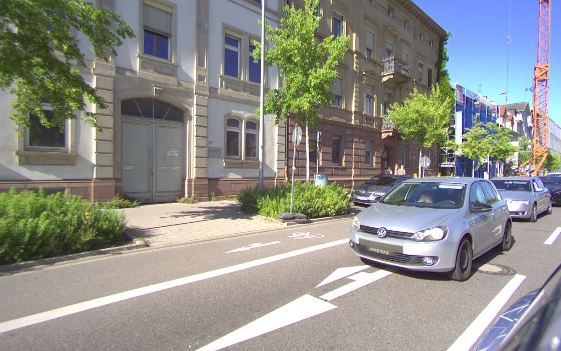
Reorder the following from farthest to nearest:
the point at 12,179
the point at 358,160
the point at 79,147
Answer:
1. the point at 358,160
2. the point at 79,147
3. the point at 12,179

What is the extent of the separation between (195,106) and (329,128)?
8.64 meters

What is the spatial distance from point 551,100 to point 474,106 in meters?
10.2

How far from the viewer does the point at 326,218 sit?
9579mm

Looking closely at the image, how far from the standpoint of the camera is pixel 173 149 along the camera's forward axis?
1216cm

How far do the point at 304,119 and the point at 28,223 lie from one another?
945 cm

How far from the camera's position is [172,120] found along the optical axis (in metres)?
12.1

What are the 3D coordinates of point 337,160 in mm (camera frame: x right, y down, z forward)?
(3925, -742, 18864)

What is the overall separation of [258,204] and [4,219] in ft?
20.6

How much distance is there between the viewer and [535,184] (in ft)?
36.9

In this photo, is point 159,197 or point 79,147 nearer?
point 79,147

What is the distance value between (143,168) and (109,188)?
1.54 m

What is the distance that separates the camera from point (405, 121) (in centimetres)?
1904

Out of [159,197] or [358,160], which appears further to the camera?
[358,160]

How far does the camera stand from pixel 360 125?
64.4 ft

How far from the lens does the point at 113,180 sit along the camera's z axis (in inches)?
404

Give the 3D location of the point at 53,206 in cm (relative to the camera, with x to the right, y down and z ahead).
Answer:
(-415, 61, 538)

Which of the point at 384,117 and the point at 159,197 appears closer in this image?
the point at 159,197

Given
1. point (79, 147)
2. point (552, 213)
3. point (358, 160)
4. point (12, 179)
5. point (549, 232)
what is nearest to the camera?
point (549, 232)

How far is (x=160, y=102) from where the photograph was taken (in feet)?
38.7

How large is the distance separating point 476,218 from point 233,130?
1098 cm

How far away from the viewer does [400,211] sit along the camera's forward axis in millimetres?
4581

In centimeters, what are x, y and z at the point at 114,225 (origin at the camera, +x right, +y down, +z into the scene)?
(-344, 108, 613)
